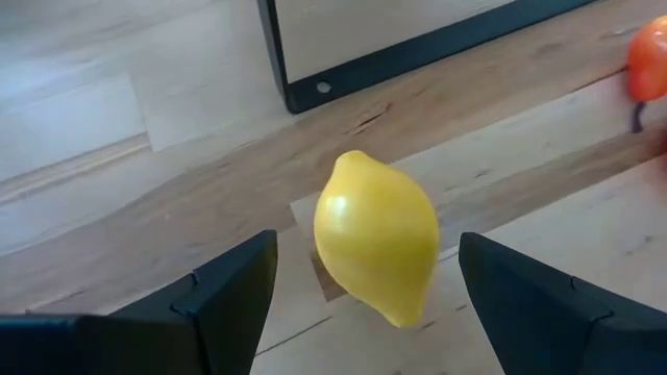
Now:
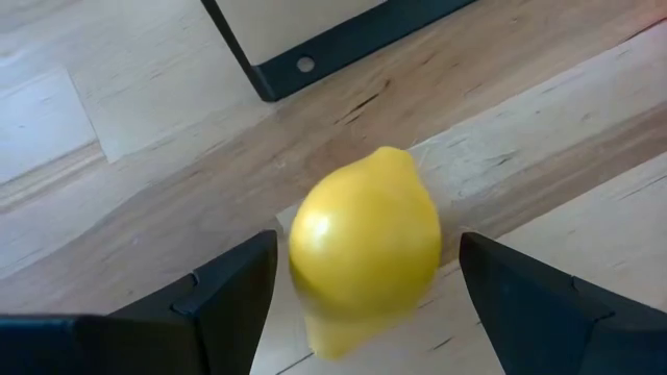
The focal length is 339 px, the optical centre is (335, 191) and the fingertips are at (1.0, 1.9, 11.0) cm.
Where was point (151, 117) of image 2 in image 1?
[195, 117]
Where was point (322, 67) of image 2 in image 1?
[337, 90]
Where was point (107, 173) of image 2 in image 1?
[151, 159]
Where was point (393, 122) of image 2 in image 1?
[391, 136]
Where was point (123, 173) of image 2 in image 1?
[164, 160]
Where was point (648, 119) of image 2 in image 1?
[594, 151]
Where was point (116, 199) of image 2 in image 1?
[155, 181]
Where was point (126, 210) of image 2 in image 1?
[162, 191]
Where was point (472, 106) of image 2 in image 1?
[455, 130]
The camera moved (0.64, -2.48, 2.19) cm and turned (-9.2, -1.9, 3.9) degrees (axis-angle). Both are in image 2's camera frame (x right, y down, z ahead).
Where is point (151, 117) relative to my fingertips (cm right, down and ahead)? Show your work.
In image 1: (195, 117)
Lens distortion: small
With the camera's turn undone = (195, 117) rotated by (9.2, 1.9, -3.9) degrees = (195, 69)
Disparity in y = 69 - 117 = -48 px
Pixels from centre = 69 - 191 = -122 px
Depth = (focal length · move down - pixels from centre · move ahead) / disparity = (339 · (-2.48) - (-122) · 2.19) / (-48) = (-840.72 - (-267.18)) / (-48) = -573.54 / (-48) = 11.9 cm
Right of the camera = (x - centre x) · depth / focal length = (151 - 335) · 11.9 / 339 = -6.5 cm
Down from the camera = (y - centre y) · depth / focal length = (117 - 191) · 11.9 / 339 = -2.6 cm
Offset = (right, down, depth) - fingertips = (-6.5, -2.6, 11.9) - (1.0, 1.9, 11.0) = (-7.5, -4.5, 0.9) cm
Between the fingers? no
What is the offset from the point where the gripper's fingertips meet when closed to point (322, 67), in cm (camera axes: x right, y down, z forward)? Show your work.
In image 1: (337, 90)
Lens distortion: small
With the camera's turn undone = (337, 90) rotated by (9.2, 1.9, -3.9) degrees = (339, 27)
Disparity in y = 27 - 67 = -40 px
Pixels from centre = 27 - 191 = -164 px
Depth = (focal length · move down - pixels from centre · move ahead) / disparity = (339 · (-2.48) - (-164) · 2.19) / (-40) = (-840.72 - (-359.16)) / (-40) = -481.56 / (-40) = 12.0 cm
Right of the camera = (x - centre x) · depth / focal length = (322 - 335) · 12.0 / 339 = -0.5 cm
Down from the camera = (y - centre y) · depth / focal length = (67 - 191) · 12.0 / 339 = -4.4 cm
Offset = (right, down, depth) - fingertips = (-0.5, -4.4, 12.0) - (1.0, 1.9, 11.0) = (-1.5, -6.3, 1.0) cm
Between the fingers? no
